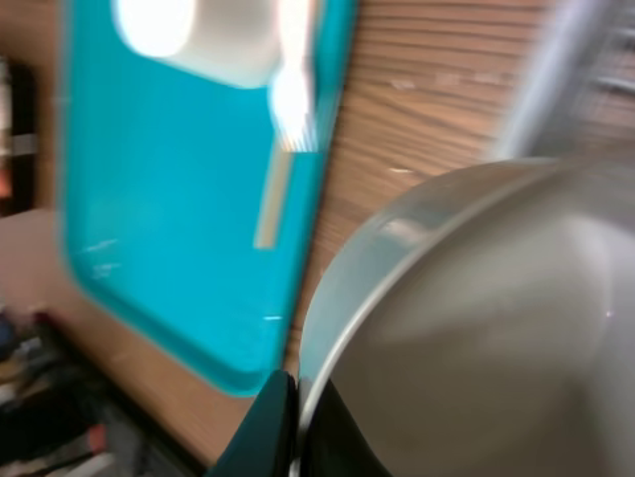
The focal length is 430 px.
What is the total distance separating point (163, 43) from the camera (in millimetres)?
226

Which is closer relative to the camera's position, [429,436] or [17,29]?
[429,436]

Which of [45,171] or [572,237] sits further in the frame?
[45,171]

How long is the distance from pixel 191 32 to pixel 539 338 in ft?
0.698

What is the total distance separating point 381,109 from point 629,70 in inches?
4.63

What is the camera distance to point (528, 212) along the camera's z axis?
0.117m

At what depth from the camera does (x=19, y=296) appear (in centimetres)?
56.9

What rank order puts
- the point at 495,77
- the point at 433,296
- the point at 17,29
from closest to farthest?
the point at 433,296, the point at 495,77, the point at 17,29

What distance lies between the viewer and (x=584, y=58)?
0.192m

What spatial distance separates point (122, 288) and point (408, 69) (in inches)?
13.37

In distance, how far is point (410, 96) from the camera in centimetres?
24.6

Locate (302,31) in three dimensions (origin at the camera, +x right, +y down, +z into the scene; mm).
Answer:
(-9, -126, 259)

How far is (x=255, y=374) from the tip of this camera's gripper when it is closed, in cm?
26.5

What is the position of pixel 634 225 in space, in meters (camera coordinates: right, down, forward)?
(0.086, -0.003, 0.120)

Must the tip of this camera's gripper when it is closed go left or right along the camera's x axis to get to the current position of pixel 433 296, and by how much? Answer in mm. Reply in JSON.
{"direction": "right", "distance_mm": 37}

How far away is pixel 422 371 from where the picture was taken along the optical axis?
133 millimetres

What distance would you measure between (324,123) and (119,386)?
381mm

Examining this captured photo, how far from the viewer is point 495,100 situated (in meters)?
0.223

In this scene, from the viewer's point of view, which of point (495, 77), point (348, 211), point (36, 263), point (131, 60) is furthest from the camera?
point (36, 263)

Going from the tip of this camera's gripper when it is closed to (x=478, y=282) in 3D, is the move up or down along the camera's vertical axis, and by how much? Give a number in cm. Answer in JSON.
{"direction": "up", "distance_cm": 2.2}

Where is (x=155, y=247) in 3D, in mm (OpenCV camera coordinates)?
(-149, 8, 386)

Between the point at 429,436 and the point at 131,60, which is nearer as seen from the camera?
the point at 429,436

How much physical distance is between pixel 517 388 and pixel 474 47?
0.171 m

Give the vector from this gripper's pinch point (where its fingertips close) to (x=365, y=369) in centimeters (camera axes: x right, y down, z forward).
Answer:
(1.8, 0.3, 2.8)

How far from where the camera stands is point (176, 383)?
1.344ft

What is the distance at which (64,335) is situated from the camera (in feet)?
1.675

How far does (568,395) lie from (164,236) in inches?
12.79
